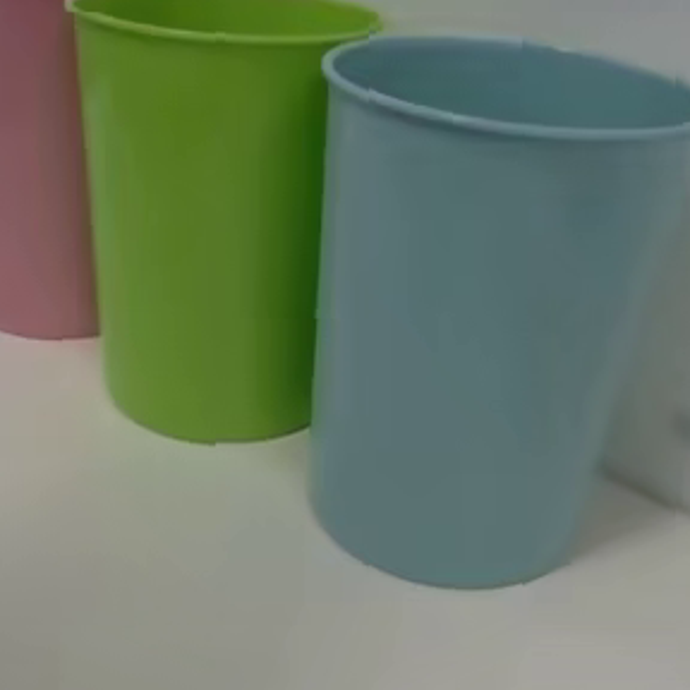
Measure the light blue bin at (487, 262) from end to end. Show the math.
Physical size ≈ 26.3 cm
Opposite edges: (502, 582), (520, 43)
Size in pixels = √((520 − 502)² + (582 − 43)²) = 539 px
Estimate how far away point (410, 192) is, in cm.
36.0
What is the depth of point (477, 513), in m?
0.44
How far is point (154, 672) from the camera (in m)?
0.41
